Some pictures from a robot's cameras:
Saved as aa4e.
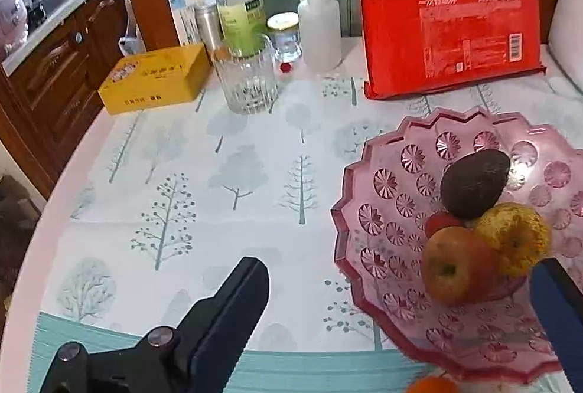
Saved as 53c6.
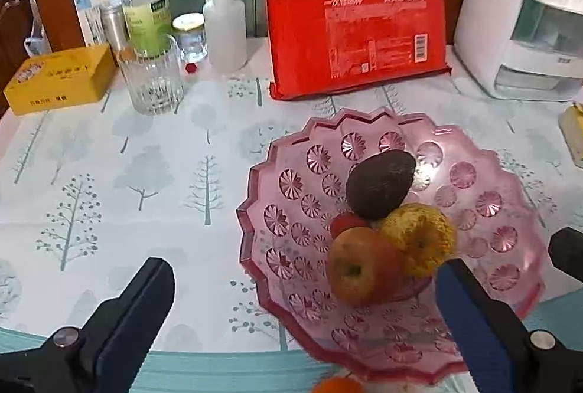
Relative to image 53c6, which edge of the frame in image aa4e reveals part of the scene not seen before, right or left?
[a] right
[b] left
b
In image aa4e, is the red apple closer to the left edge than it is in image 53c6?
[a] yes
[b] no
b
